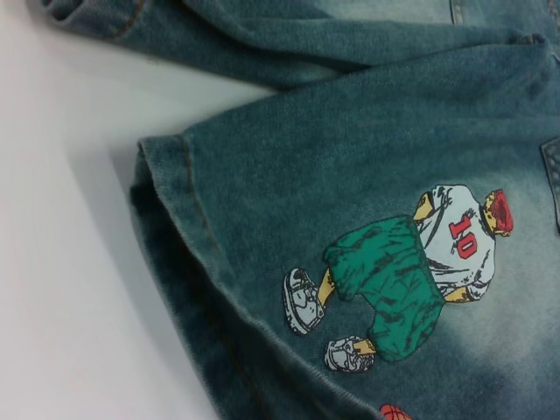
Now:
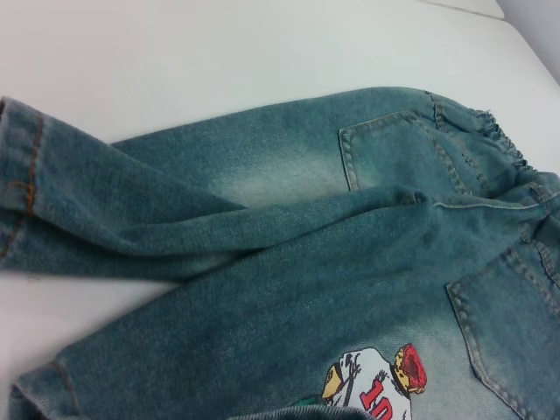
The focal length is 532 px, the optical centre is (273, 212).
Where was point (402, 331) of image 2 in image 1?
[495, 177]
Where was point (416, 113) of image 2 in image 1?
out of view
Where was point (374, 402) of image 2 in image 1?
[462, 234]
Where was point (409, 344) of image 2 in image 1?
[501, 190]
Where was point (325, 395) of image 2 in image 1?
[416, 218]
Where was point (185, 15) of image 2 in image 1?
out of view
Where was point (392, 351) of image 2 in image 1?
[483, 193]
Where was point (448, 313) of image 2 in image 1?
[540, 171]
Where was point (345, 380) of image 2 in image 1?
[436, 208]
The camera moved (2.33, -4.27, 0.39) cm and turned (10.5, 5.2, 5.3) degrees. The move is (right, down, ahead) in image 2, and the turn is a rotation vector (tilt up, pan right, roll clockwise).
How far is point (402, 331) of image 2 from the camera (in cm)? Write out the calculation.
Match in image 1: (495, 177)
Lens distortion: small
Corrected for the turn = (495, 177) rotated by (-10.5, -5.2, -5.3) degrees = (441, 257)
Parallax in y = 257 - 331 = -74 px
Pixels from centre = 257 - 212 = 45 px
Depth = (focal length · move down - pixels from centre · move ahead) / parallax = (532 · (-4.27) - 45 · 0.39) / (-74) = (-2271.64 - 17.55) / (-74) = -2289.19 / (-74) = 30.9 cm
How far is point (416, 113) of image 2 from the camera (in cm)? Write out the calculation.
Match in image 1: out of view, so can't triangulate
Estimated depth ≈ 47.2 cm
